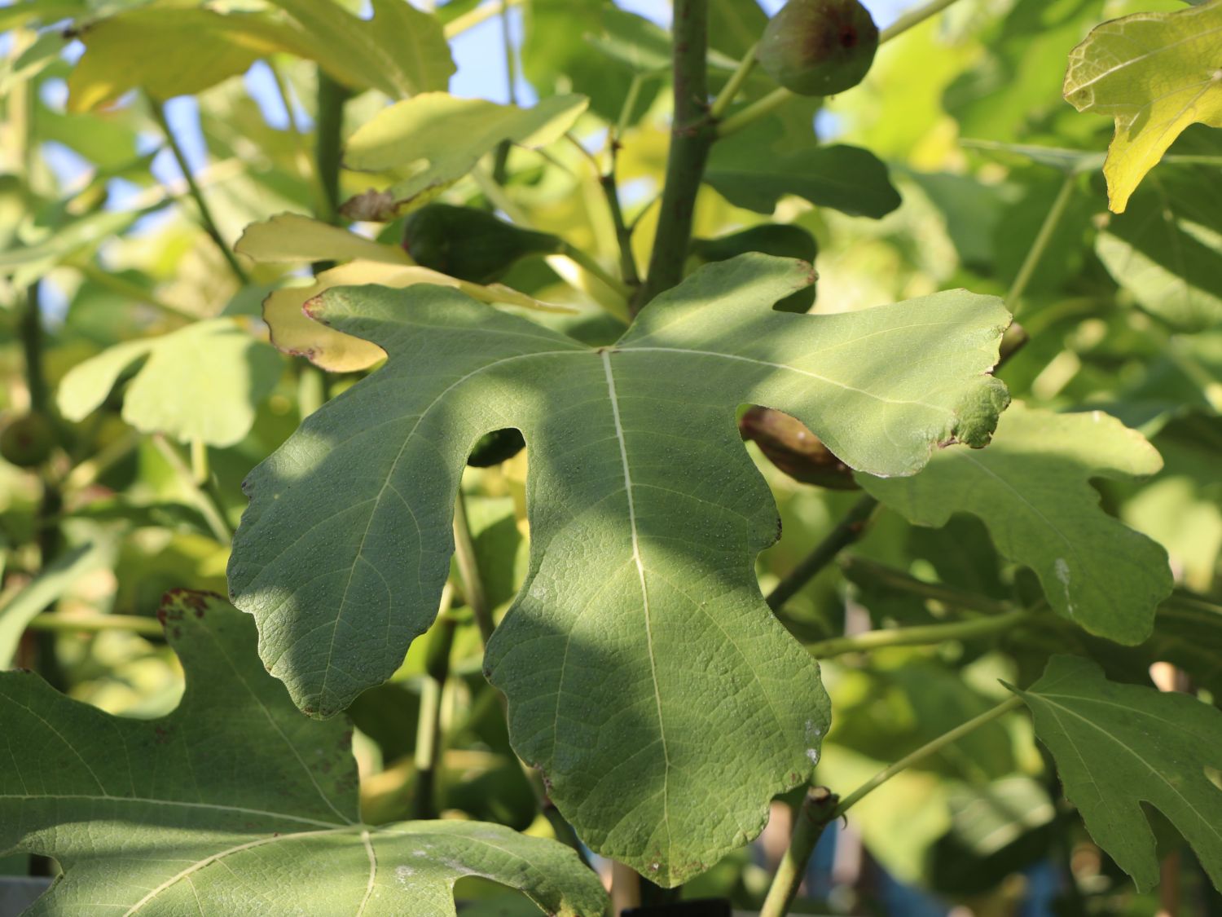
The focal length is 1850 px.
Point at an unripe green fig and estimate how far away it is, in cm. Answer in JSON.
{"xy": [469, 242], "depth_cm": 57.4}
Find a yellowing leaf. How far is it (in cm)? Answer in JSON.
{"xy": [346, 345], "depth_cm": 53.5}
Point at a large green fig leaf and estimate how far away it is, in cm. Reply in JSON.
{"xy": [608, 530], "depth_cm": 45.6}
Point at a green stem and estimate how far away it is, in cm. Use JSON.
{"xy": [919, 633], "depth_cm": 60.3}
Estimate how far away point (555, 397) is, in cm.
49.3
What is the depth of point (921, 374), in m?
0.46
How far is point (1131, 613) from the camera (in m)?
0.51
